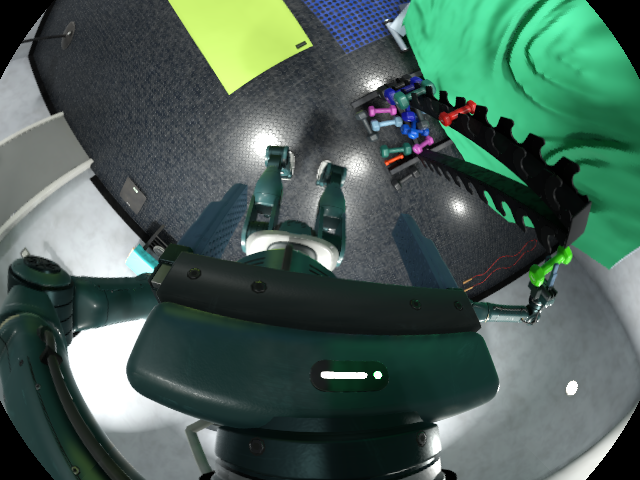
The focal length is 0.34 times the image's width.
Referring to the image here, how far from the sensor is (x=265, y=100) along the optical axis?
1.13 meters

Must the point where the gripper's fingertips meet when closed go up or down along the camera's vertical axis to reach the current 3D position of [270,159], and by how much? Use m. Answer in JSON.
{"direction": "up", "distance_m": 0.318}

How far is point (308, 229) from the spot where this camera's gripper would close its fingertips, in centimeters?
56.5

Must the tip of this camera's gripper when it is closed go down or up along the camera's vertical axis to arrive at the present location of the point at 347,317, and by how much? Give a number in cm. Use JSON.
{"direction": "down", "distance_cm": 4.3}

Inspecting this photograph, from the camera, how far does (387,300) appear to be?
6.5 centimetres

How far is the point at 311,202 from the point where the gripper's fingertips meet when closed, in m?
1.46

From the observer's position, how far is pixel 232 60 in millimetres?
941

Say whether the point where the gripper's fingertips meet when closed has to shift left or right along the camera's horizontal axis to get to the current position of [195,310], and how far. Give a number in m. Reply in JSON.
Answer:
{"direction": "left", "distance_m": 0.036}

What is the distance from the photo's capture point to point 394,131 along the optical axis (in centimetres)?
124.9

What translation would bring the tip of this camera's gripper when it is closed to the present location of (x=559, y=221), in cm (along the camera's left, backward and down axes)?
(-53.8, -11.6, -2.0)

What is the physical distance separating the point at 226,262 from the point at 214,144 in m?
1.58

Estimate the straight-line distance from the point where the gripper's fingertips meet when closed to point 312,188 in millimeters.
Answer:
1414

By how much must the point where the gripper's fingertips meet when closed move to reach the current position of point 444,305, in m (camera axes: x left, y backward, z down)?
(-0.042, 0.085, 0.045)

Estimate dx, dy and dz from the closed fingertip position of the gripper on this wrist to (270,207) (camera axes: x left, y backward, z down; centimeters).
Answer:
(18.6, -62.8, -9.9)

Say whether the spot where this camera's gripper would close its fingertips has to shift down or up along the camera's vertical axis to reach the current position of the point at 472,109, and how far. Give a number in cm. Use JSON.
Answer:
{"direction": "up", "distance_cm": 41.9}

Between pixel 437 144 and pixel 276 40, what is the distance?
1.25 m

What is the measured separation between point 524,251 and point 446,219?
5.171 feet

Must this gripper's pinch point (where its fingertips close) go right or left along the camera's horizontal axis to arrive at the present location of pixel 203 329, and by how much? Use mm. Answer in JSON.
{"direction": "left", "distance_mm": 31}

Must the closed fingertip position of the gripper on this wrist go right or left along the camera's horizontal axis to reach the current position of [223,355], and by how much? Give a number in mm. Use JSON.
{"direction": "left", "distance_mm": 25}

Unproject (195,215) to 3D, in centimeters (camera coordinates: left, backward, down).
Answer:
(107.8, -164.8, -21.2)
